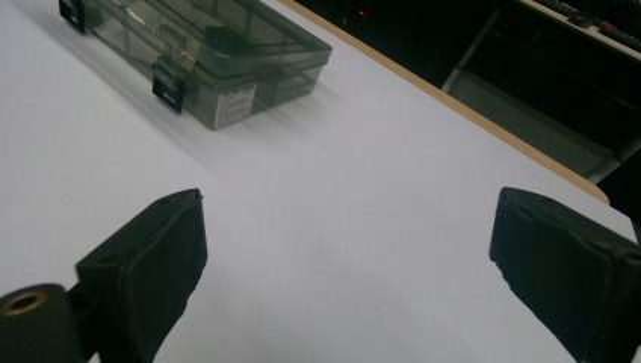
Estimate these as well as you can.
[request] how about the surface at (236, 215), is it farther than 12 cm from the camera
Answer yes or no.
[reply] Yes
[request] i need the depth for the surface at (414, 186)
[centimetres]
[reply] Looks like 27.0 cm.
[request] For this image, determine the depth of the small label at (235, 105). [centimetres]
[reply] 23.3 cm or so.
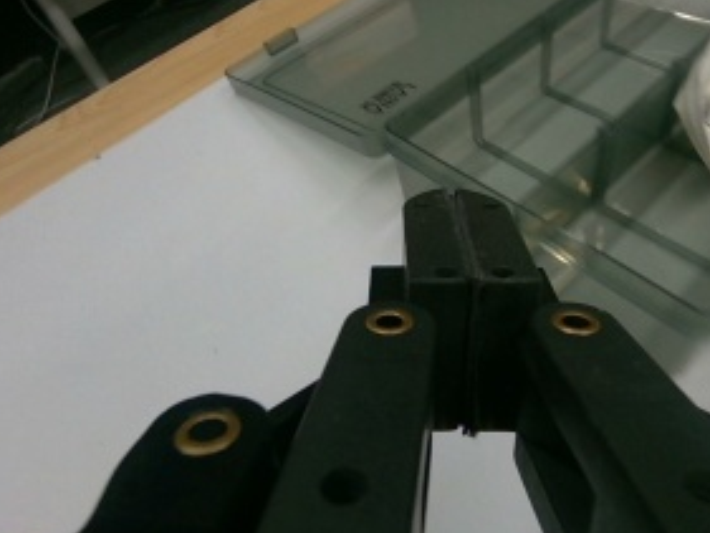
[request] how about the box at (587, 109), is it farther than 10 cm from the camera
Answer yes or no.
[reply] Yes
[request] i need the depth for the surface at (607, 322)
[centimetres]
[reply] Looks like 7.5 cm.
[request] For this image, determine the depth of the surface at (534, 97). [centimetres]
[reply] 25.6 cm or so.
